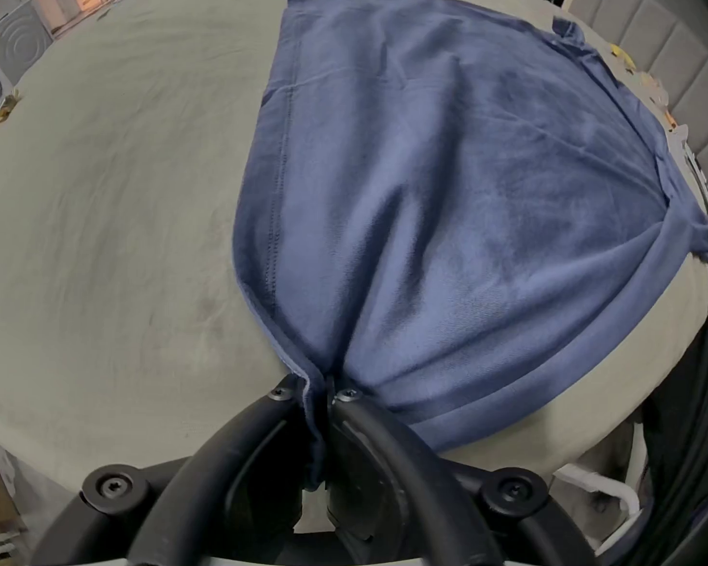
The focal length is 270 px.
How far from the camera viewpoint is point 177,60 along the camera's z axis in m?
0.157

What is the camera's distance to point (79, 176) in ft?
0.403

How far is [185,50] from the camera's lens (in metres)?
0.161

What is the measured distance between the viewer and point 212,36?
167 millimetres

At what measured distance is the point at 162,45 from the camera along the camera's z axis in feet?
0.533

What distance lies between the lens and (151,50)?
161 millimetres

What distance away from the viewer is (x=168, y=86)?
14.8cm
